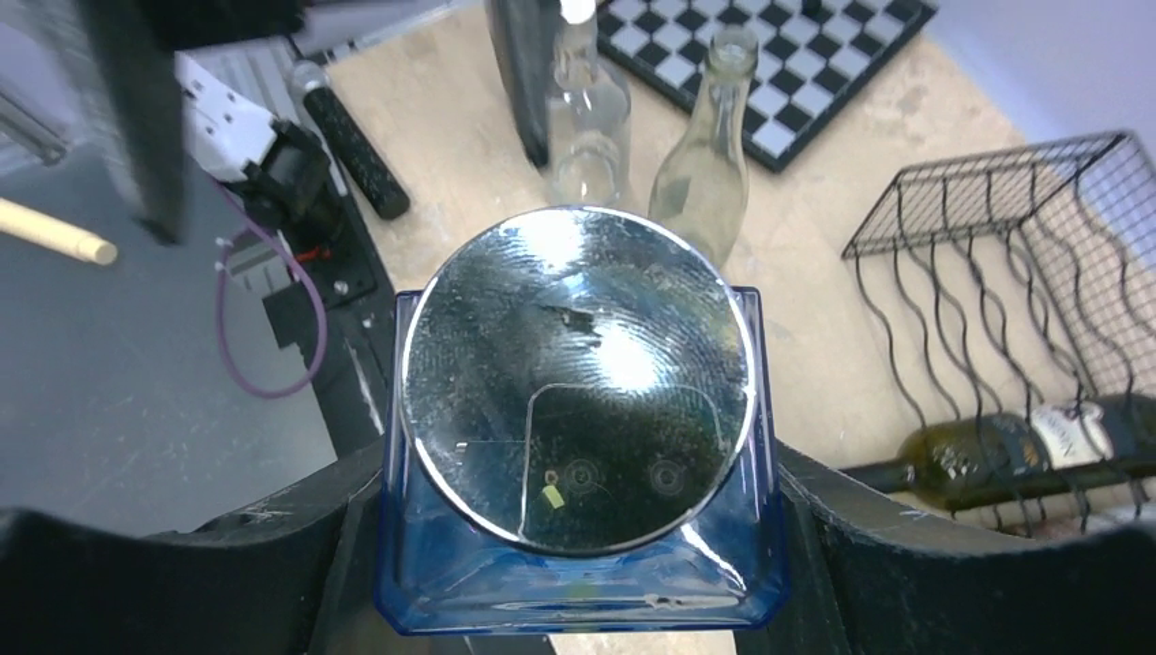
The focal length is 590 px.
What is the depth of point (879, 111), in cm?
68.3
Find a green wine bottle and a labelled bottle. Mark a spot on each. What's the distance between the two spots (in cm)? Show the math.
Green wine bottle: pixel (1081, 444), depth ≈ 46.9 cm
Labelled bottle: pixel (700, 180), depth ≈ 43.7 cm
Offset in the image plane ≈ 37.3 cm
Depth offset = 46.9 - 43.7 = 3.2 cm
Distance = √(offset in the image plane² + depth offset²) = √(37.3² + 3.2²) = 37.4 cm
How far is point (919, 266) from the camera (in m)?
0.61
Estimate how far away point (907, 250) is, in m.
0.62
